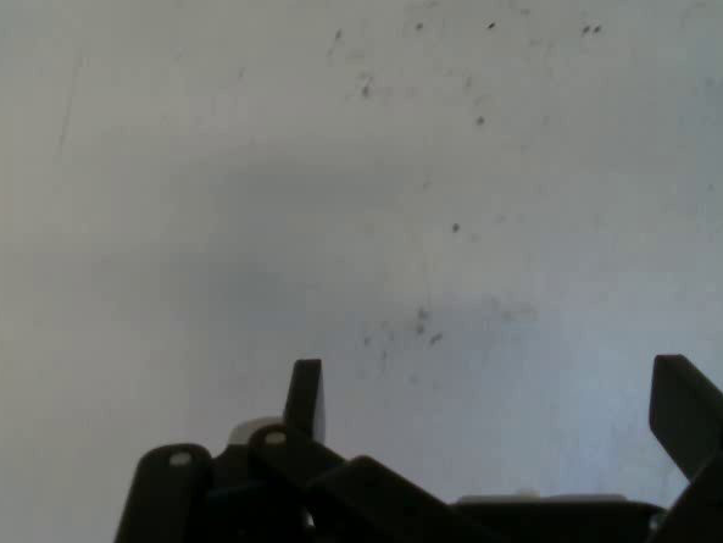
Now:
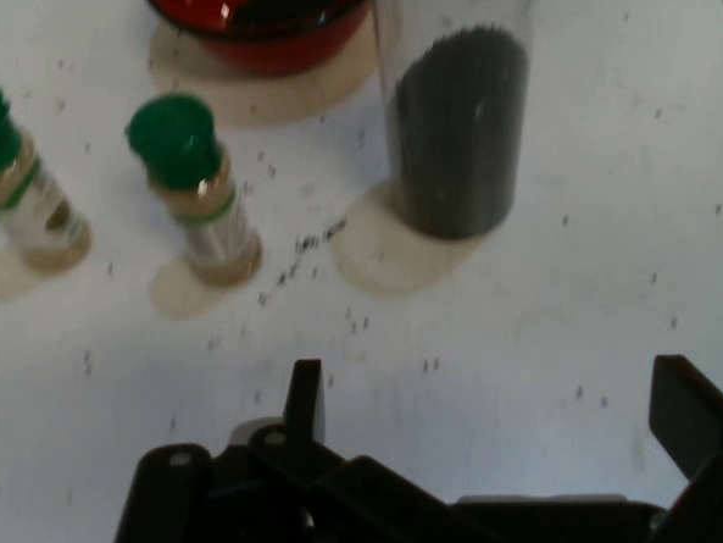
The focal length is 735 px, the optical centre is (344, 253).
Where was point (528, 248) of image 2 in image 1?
out of view
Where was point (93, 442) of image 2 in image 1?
[256, 40]
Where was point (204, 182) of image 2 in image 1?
out of view
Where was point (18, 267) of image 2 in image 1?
out of view
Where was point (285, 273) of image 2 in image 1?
out of view
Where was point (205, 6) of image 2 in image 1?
out of view
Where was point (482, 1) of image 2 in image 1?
out of view
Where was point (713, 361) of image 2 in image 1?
out of view
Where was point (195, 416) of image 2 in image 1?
[349, 36]
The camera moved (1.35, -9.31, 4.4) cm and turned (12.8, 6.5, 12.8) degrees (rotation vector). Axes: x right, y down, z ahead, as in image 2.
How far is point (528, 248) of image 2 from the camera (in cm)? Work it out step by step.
In image 1: out of view, so can't triangulate
Depth ≈ 36.6 cm
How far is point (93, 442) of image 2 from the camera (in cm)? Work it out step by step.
In image 1: (256, 40)
Lens distortion: small
Without the rotation = (256, 40) rotated by (-12.8, -6.5, -12.8) degrees = (148, 239)
Parallax in y = 239 - 442 = -203 px
Pixels from centre = 239 - 253 = -14 px
Depth = (focal length * move down - pixels from centre * move ahead) / parallax = (735 * (-9.31) - (-14) * 4.4) / (-203) = (-6842.85 - (-61.6)) / (-203) = -6781.25 / (-203) = 33.4 cm
